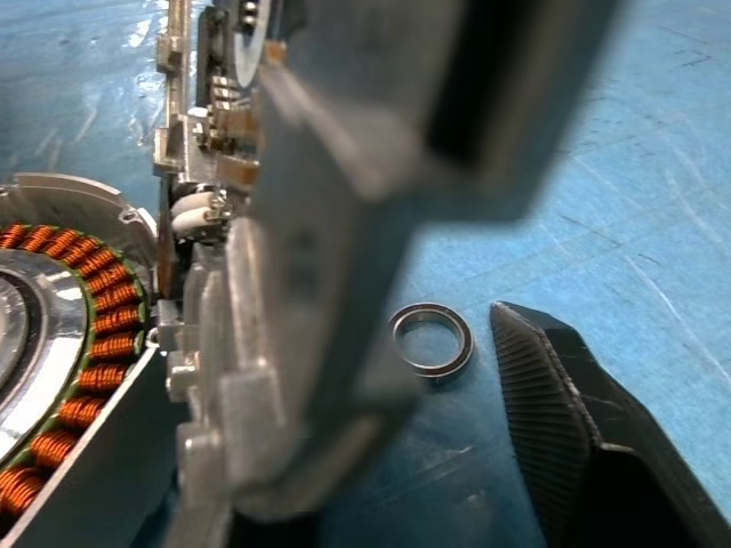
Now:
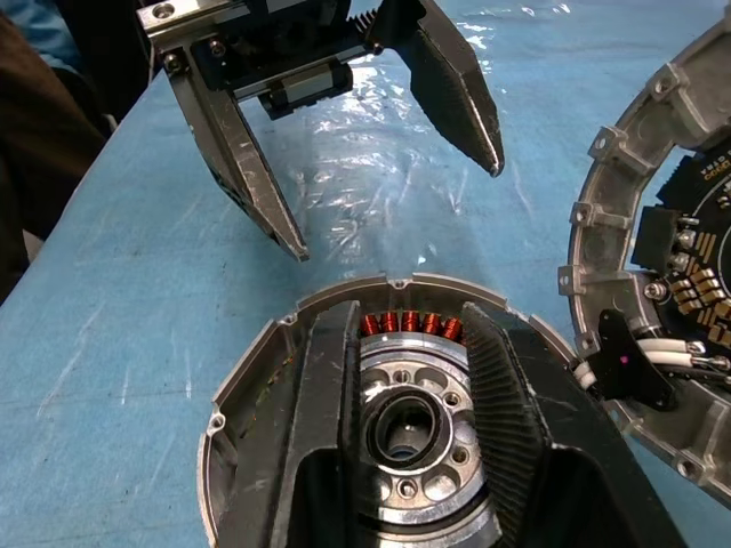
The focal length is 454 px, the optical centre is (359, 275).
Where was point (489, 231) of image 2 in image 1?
hidden
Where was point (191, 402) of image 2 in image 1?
out of view
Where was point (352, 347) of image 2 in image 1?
on the gripper
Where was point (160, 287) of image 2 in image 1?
out of view
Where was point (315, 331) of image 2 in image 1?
on the gripper
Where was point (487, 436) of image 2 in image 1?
on the gripper
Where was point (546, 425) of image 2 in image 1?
on the gripper
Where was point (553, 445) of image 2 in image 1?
on the gripper
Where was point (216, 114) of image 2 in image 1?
out of view
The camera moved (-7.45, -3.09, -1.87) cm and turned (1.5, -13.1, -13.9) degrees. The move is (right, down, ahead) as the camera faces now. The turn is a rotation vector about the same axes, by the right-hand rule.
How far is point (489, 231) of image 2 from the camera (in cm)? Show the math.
Match in image 1: hidden, so can't triangulate
Depth ~ 19.2 cm
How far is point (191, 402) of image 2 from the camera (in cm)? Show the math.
Match in image 1: out of view, so can't triangulate
Depth ~ 14.4 cm
